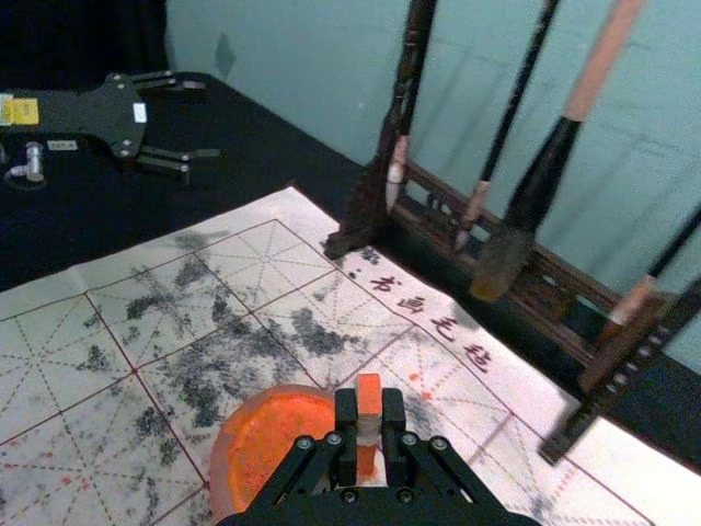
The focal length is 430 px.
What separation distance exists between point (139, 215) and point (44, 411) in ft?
0.737

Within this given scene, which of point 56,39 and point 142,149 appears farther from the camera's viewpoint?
point 56,39

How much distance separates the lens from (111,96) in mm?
333

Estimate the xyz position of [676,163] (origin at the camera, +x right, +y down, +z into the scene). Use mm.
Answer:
(255, -77, 331)

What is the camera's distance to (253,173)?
540mm

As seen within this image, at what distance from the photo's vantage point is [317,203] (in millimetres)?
503

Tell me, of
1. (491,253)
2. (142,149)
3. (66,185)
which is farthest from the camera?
(66,185)

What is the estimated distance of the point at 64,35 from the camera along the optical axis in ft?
2.445

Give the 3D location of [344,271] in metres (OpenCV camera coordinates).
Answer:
(-0.003, 0.008, 0.420)

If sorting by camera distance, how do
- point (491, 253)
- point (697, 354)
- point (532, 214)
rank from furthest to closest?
point (697, 354) > point (491, 253) > point (532, 214)

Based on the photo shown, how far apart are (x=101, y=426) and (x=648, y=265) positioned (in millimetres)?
440

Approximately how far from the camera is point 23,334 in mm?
322

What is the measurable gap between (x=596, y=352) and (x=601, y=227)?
145mm

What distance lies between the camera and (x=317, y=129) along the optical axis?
0.627 metres

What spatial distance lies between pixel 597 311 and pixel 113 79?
1.574ft

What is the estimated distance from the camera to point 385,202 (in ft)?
1.327

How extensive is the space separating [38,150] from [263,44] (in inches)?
17.36

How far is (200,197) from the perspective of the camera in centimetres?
48.7

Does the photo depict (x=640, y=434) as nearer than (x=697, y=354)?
Yes

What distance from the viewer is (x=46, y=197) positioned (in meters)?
0.455

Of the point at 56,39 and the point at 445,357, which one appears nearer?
the point at 445,357

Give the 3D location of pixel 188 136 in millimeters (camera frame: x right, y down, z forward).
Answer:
(-220, -176, 596)

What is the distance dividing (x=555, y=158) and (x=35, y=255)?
0.431 m
